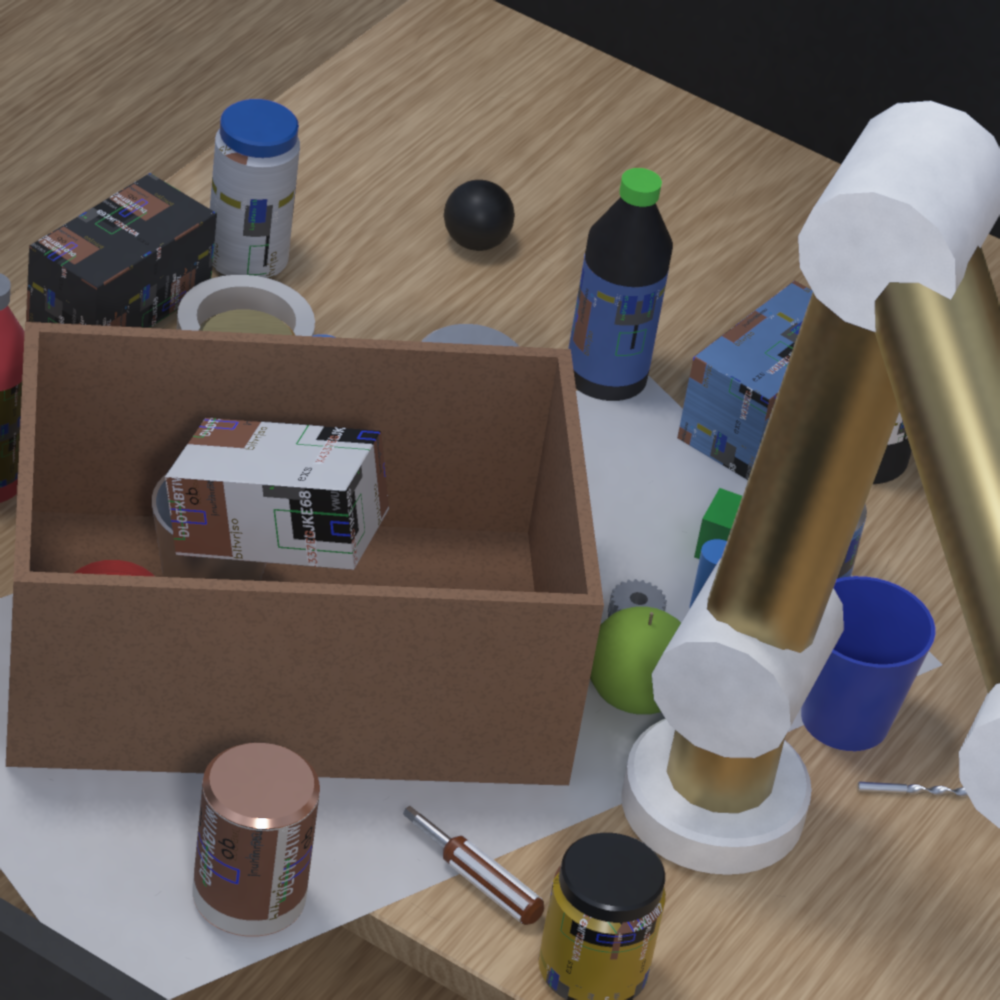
1. I need to know which is nearer the camera, the can at 255,839 or the bottle at 621,292. Answer in a sentence.
Of the can at 255,839 and the bottle at 621,292, the one in front from the camera's view is the can.
2. Tell me how far into the scene the jar at 603,919 sits, measured from the camera. Answer in a sentence.
From the lens, the jar at 603,919 is about 7.4 ft away.
3. Give the depth of pixel 979,850 relative to the camera. Answer in a sentence.
In this image, the depth of pixel 979,850 is roughly 8.0 ft.
4. What distance separates the can at 255,839 from the jar at 603,919? Answer in a sentence.
Measured in 3D, the distance from the can at 255,839 to the jar at 603,919 is 0.7 ft.
5. Depth reading at pixel 600,323? Tell me briefly.
Along the camera's viewing axis, pixel 600,323 is 8.9 ft out.
6. What is the depth value of pixel 343,689? Tell me briefly.
In camera coordinates, pixel 343,689 has a depth of 7.8 ft.
7. I want to know how far pixel 962,303 is from the camera. Tell me briefly.
The distance from the camera to pixel 962,303 is 6.7 ft.
